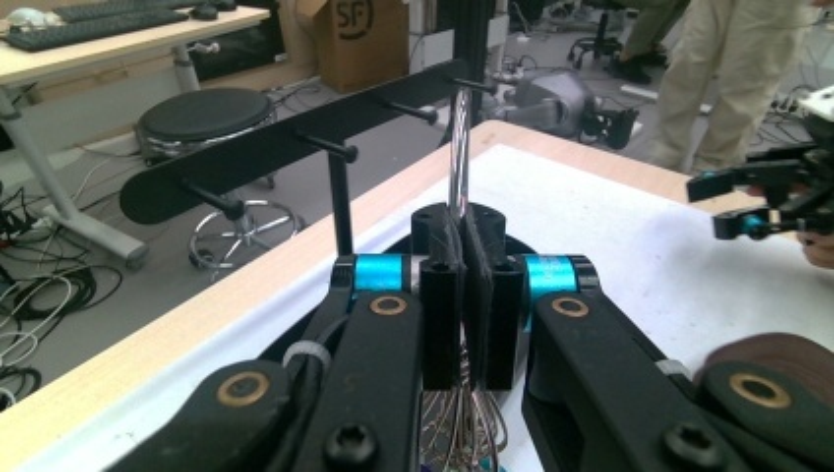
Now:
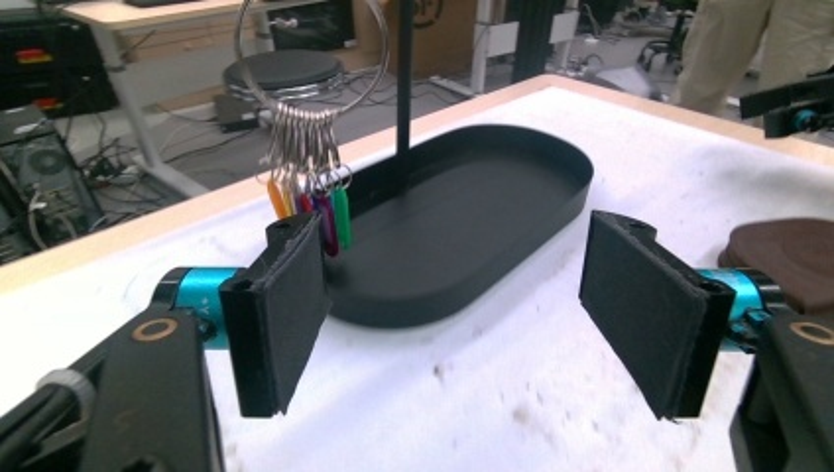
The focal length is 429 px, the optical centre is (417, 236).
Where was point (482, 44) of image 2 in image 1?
[418, 54]
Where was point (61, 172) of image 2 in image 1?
out of view
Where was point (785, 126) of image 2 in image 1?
[733, 229]
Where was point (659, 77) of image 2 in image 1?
[589, 74]
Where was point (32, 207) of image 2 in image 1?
out of view
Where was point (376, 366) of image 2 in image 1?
out of view
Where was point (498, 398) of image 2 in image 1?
out of view
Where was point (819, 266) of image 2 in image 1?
hidden
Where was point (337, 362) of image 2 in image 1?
out of view
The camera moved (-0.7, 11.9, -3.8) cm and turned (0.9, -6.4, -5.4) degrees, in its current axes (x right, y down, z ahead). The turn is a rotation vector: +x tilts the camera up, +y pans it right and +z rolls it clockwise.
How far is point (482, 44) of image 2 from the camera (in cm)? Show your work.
In image 1: (418, 54)
Lens distortion: small
Corrected for the turn = (418, 54) rotated by (-0.9, 6.4, 5.4) degrees = (483, 64)
Shift in y = 64 - 44 = 20 px
Pixels from centre = 64 - 236 = -172 px
Depth = (focal length × move down - pixels from centre × move ahead) / shift = (429 × 11.9 - (-172) × (-3.8)) / 20 = (5105.1 - 653.6) / 20 = 4451.5 / 20 = 222.6 cm
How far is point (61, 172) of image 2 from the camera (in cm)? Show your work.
In image 1: out of view, so can't triangulate
Estimated depth ≈ 126.9 cm
